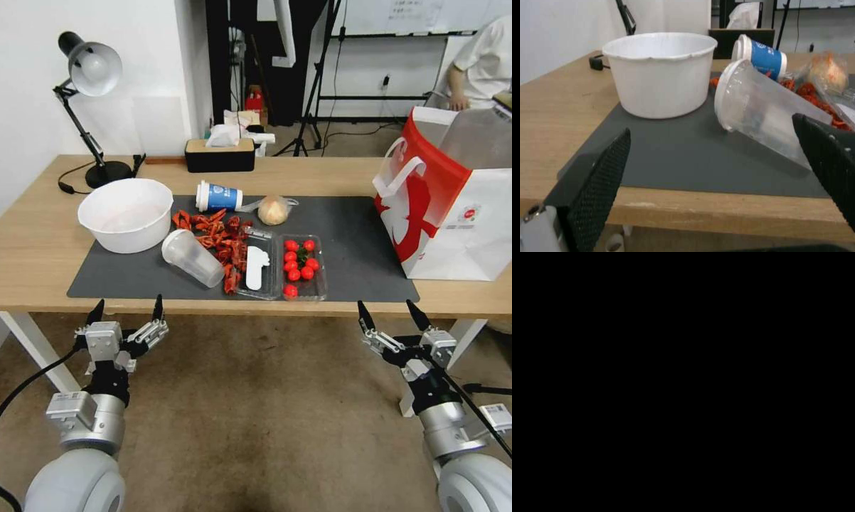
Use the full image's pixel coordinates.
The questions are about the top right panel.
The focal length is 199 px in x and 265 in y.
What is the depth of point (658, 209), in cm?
20.8
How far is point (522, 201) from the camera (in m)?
0.22
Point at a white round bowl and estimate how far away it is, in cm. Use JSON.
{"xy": [662, 72], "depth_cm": 31.4}
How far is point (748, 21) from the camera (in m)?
0.70
